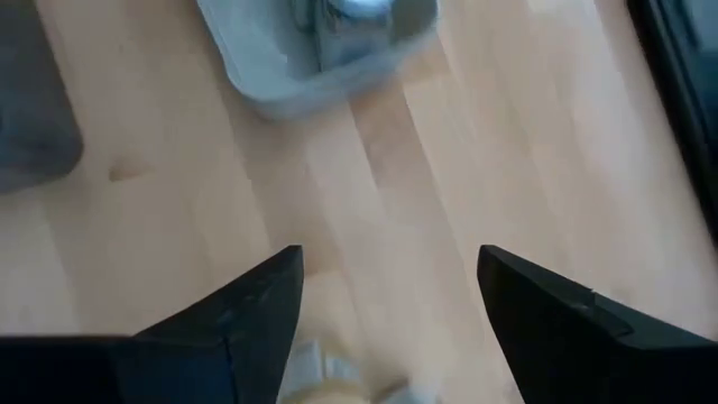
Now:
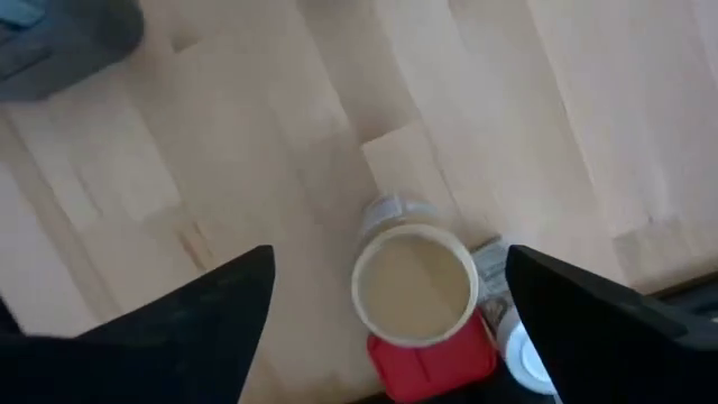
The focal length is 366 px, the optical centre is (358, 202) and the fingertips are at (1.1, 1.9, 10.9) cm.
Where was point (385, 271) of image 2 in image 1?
out of view
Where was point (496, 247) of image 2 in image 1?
[402, 395]
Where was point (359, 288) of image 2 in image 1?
out of view
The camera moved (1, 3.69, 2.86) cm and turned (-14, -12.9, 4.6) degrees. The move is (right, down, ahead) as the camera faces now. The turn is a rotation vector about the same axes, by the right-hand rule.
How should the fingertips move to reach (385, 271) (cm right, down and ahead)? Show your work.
Match in image 1: out of view, so can't triangulate
Depth ≈ 16.3 cm
Right of the camera = (x - centre x) * depth / focal length = (385 - 358) * 16.3 / 366 = 1.2 cm
Down from the camera = (y - centre y) * depth / focal length = (271 - 202) * 16.3 / 366 = 3.1 cm
From the fingertips = (right, down, depth) - fingertips = (1.2, 3.1, 16.3) - (1.1, 1.9, 10.9) = (0.1, 1.2, 5.4) cm
If I closed now, would that point be between the fingertips? no
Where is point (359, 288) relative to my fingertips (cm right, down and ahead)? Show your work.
Match in image 1: out of view, so can't triangulate
Depth ≈ 16.6 cm
Right of the camera = (x - centre x) * depth / focal length = (359 - 358) * 16.6 / 366 = 0.0 cm
Down from the camera = (y - centre y) * depth / focal length = (288 - 202) * 16.6 / 366 = 3.9 cm
From the fingertips = (right, down, depth) - fingertips = (0.0, 3.9, 16.6) - (1.1, 1.9, 10.9) = (-1.1, 2.0, 5.7) cm
If I closed now, would that point be between the fingertips? no
